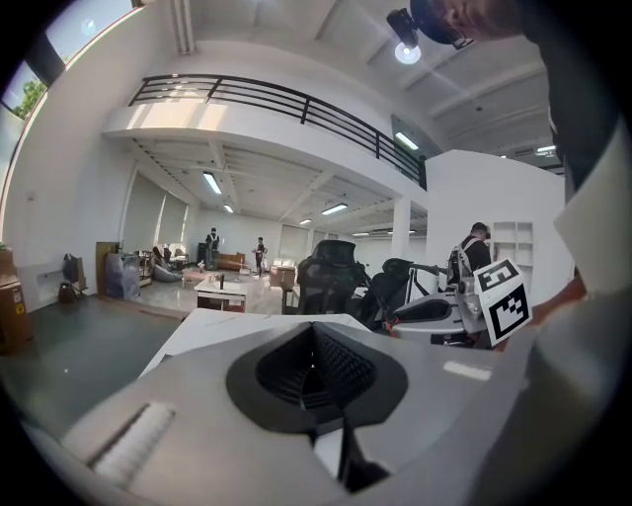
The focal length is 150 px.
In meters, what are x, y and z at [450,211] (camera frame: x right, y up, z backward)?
(3.024, 0.853, -2.561)

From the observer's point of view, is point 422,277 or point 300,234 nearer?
point 422,277

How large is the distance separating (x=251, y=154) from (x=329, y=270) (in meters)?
2.60

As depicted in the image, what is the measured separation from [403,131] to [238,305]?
18.749 ft

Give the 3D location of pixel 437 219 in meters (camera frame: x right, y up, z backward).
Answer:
(2.867, 0.709, -2.834)

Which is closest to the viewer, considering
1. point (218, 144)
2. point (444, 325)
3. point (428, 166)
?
point (444, 325)

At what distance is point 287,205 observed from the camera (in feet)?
15.86

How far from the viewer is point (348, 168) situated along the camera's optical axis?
214.2 centimetres

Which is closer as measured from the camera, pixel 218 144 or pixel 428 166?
pixel 218 144

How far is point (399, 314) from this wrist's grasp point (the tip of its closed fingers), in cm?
19.1

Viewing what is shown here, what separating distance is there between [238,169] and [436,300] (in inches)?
149.60

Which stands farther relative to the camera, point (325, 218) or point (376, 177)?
point (325, 218)

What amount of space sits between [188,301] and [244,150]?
3246 millimetres

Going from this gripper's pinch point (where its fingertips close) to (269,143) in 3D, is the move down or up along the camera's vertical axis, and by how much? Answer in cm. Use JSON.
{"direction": "up", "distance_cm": 147.8}

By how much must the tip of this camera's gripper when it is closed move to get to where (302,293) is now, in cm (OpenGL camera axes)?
(-9.0, -25.5, -94.3)

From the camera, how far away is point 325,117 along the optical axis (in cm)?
215.1

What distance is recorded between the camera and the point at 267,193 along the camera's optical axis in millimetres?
4255

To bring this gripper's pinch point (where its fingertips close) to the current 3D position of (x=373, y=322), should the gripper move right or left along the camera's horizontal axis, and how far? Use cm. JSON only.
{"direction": "right", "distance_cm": 61.6}

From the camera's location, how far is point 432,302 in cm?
20.1

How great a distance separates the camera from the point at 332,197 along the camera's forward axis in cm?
406.9

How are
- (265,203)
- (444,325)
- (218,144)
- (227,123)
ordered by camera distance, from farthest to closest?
(265,203) → (218,144) → (227,123) → (444,325)

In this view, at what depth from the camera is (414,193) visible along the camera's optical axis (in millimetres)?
2844

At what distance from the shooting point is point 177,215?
400.5cm

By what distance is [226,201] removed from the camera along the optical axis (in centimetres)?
467.2

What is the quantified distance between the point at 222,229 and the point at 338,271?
5238 mm

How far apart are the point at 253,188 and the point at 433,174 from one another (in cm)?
487.5

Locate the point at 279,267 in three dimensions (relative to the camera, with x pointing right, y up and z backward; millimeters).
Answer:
(-1029, -509, -4425)
